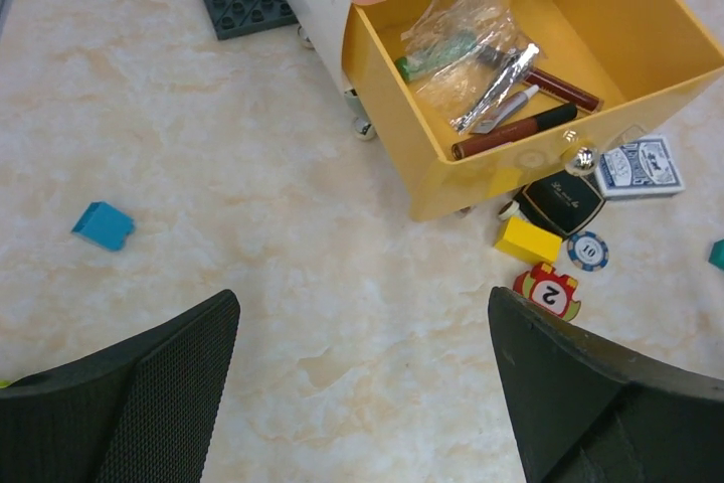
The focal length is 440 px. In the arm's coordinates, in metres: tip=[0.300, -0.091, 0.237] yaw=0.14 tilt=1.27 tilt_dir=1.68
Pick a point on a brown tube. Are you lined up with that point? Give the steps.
Brown tube: pixel (464, 146)
Where the gripper would land if lowered vertically: (335, 370)
Error right in the picture ≈ 0.082 m
Error up in the picture ≈ 0.142 m
Picture right, in the arm's axes = (cos(yaw), sin(yaw)) = (cos(0.14), sin(0.14)) = (0.990, 0.140)
Picture up, in the arm's axes = (-sin(yaw), cos(yaw)) = (-0.140, 0.990)
Move = error right * picture right + error up * picture up = 0.082 * (0.990, 0.140) + 0.142 * (-0.140, 0.990) = (0.061, 0.152) m
New position = tip + move = (0.300, -0.091) + (0.061, 0.152) = (0.361, 0.061) m
Distance to move = sqrt(0.061^2 + 0.152^2) = 0.164 m
Lined up (within 0.02 m)? 0.164 >= 0.02, so no
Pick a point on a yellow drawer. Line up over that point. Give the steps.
Yellow drawer: pixel (632, 49)
Where the gripper would land if lowered vertically: (335, 370)
Error right in the picture ≈ 0.214 m
Error up in the picture ≈ 0.224 m
Picture right, in the arm's axes = (cos(yaw), sin(yaw)) = (cos(0.14), sin(0.14)) = (0.990, 0.140)
Picture up, in the arm's axes = (-sin(yaw), cos(yaw)) = (-0.140, 0.990)
Move = error right * picture right + error up * picture up = 0.214 * (0.990, 0.140) + 0.224 * (-0.140, 0.990) = (0.180, 0.252) m
New position = tip + move = (0.300, -0.091) + (0.180, 0.252) = (0.480, 0.161) m
Distance to move = sqrt(0.180^2 + 0.252^2) = 0.310 m
Lined up already (within 0.02 m)? 0.310 >= 0.02, so no
